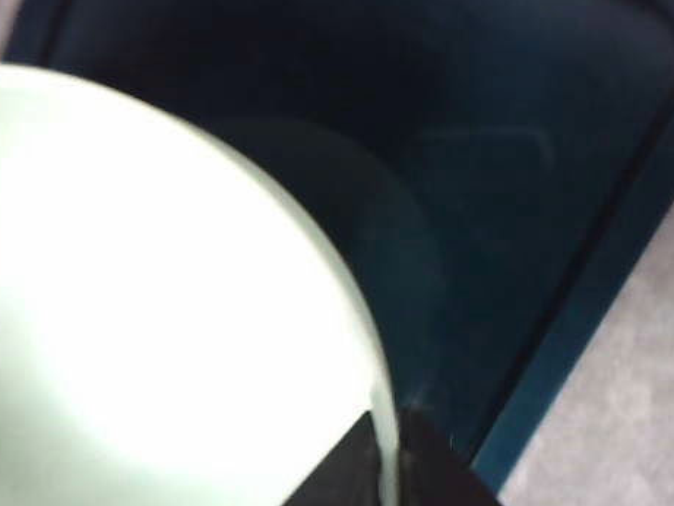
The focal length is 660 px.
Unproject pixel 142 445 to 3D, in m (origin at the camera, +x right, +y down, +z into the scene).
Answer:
(-0.047, 0.047, 0.165)

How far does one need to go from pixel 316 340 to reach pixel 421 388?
0.117 ft

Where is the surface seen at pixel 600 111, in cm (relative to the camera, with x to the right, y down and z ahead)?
(5.9, -3.2, 14.6)

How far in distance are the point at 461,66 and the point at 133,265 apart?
0.289ft

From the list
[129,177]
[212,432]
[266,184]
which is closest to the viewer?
[266,184]

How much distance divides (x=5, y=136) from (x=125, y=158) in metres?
0.021

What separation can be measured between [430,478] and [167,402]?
9.0cm

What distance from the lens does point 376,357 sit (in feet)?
0.337

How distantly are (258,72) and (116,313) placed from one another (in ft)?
0.219

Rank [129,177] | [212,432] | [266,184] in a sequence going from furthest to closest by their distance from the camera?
[212,432], [129,177], [266,184]

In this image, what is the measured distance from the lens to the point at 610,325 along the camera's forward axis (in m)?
0.155

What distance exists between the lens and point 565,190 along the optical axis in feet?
0.492

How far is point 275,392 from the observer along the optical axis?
0.504ft

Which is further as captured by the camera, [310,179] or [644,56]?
[310,179]

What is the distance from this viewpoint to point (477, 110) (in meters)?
0.152

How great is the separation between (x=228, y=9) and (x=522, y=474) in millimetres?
135

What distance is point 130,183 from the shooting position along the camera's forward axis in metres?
0.142

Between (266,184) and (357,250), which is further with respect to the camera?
(357,250)

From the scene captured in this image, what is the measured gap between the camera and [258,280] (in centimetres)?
14.8

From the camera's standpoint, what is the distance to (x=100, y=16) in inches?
6.60

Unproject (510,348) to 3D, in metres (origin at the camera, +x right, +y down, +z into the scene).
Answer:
(0.042, 0.023, 0.157)

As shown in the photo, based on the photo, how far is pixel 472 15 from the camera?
150 millimetres

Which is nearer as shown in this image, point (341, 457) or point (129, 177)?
point (341, 457)
